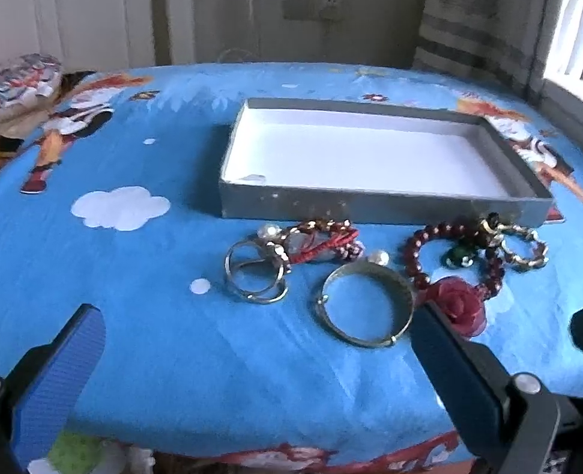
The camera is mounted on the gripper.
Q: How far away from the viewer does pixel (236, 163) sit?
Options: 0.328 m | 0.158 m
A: 0.328 m
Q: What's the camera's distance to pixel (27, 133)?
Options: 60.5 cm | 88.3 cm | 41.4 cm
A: 60.5 cm
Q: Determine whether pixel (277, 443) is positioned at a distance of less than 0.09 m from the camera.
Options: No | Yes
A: No
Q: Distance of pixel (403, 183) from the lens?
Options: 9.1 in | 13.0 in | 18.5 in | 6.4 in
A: 13.0 in
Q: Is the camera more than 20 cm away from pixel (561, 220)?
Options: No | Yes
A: Yes
